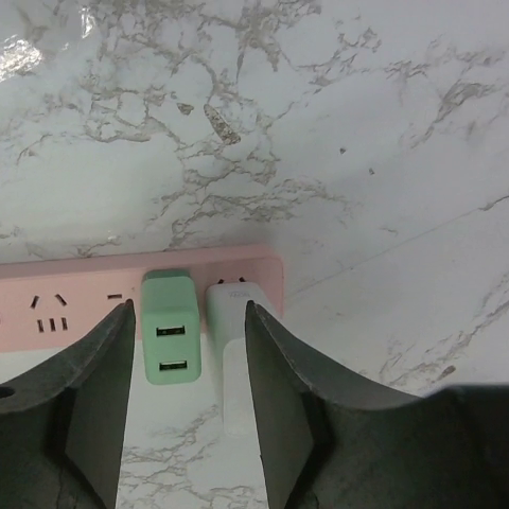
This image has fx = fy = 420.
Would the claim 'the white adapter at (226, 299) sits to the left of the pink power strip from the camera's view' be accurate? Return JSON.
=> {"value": "no"}
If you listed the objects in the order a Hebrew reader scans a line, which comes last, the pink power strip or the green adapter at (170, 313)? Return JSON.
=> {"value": "the pink power strip"}
